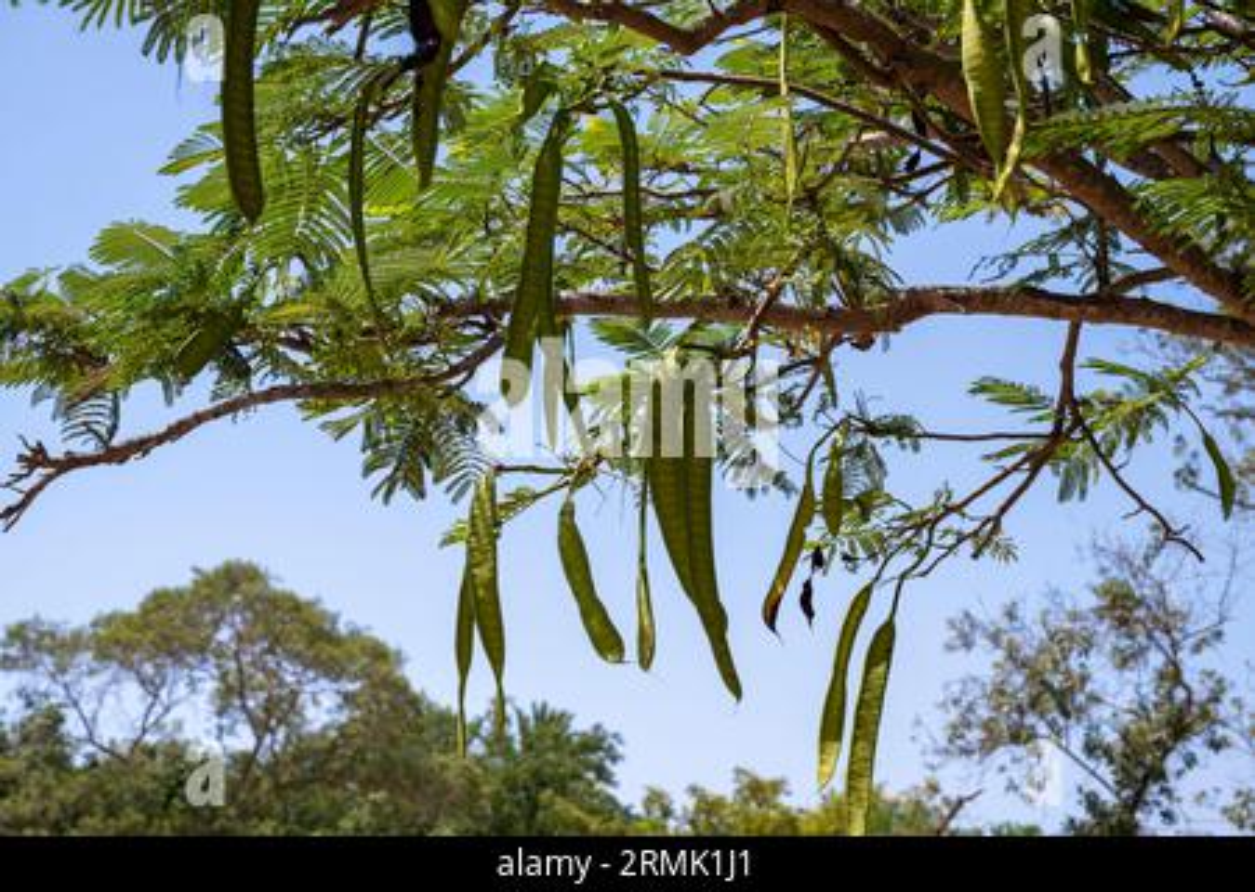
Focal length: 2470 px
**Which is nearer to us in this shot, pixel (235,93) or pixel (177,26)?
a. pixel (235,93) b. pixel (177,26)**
a

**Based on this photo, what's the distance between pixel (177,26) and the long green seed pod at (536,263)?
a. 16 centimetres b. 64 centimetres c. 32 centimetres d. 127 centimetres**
d

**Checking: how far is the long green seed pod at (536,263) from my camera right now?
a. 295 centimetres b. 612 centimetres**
a

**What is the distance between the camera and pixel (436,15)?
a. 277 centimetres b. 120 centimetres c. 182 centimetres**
a

